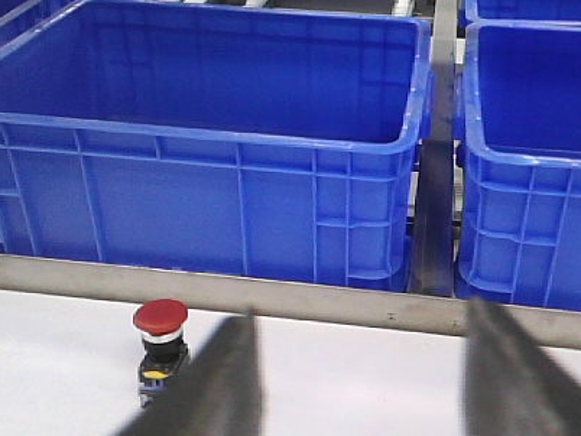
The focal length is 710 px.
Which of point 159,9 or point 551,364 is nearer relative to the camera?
point 551,364

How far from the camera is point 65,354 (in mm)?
619

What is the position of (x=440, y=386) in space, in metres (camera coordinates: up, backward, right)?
(-0.133, -0.571, 0.119)

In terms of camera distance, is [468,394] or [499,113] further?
[499,113]

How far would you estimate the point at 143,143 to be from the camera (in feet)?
1.968

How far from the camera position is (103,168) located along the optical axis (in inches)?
24.61

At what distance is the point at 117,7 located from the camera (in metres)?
0.862

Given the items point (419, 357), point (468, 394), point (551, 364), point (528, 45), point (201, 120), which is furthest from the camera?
point (201, 120)

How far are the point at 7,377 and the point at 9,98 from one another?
0.942 feet

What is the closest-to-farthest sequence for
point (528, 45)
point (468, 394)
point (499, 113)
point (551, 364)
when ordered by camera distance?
point (551, 364) < point (468, 394) < point (528, 45) < point (499, 113)

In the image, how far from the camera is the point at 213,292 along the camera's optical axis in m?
0.668

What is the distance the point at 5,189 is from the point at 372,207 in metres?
0.329

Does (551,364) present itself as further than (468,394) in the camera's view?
No

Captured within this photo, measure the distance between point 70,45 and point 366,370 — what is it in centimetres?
51.5

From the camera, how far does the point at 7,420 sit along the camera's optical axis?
55.1 cm

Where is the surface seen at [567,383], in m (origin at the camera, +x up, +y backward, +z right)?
(-0.020, -0.088, 0.034)

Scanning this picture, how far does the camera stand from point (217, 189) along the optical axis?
614mm

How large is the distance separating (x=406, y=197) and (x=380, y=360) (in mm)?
139

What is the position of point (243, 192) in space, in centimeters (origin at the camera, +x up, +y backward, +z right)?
(2.2, -60.8, -4.0)

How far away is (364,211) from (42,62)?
0.414 meters

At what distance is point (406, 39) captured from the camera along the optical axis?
31.58 inches

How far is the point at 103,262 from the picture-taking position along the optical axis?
68.7cm

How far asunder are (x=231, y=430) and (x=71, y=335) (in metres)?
0.580
